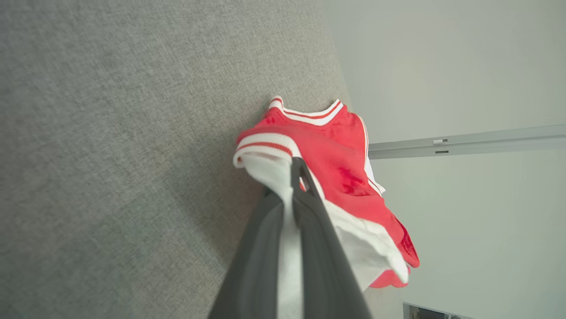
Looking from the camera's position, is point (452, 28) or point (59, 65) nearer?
point (59, 65)

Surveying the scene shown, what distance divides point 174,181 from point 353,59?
647 millimetres

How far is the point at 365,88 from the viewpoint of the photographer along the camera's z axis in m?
0.661

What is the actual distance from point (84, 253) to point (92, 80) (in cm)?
7.9

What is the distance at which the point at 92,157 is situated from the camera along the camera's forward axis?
9.6 centimetres

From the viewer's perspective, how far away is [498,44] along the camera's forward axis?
46.5 cm

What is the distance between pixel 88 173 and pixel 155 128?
0.037 metres

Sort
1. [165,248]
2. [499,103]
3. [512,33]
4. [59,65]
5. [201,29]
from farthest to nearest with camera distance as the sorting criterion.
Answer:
[499,103] > [512,33] > [201,29] > [165,248] > [59,65]

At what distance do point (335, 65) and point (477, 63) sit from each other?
1.442ft

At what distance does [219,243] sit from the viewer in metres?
0.141

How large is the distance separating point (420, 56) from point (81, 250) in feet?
2.325

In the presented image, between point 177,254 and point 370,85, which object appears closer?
point 177,254

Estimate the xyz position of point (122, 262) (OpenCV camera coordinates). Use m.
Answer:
(-0.079, 0.054, 0.103)

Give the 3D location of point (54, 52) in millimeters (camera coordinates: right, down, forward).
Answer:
(-99, -44, 87)

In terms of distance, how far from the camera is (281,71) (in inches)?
8.04

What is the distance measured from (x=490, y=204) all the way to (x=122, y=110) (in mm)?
964

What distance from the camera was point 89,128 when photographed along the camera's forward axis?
0.096 metres

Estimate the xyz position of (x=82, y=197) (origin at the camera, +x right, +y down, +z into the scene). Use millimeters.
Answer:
(-90, 20, 93)

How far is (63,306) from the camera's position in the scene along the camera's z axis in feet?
0.282

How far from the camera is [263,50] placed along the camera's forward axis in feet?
0.617

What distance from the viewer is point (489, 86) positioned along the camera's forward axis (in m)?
0.515

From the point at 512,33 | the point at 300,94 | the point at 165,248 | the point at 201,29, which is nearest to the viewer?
the point at 165,248

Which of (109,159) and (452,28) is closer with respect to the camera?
(109,159)
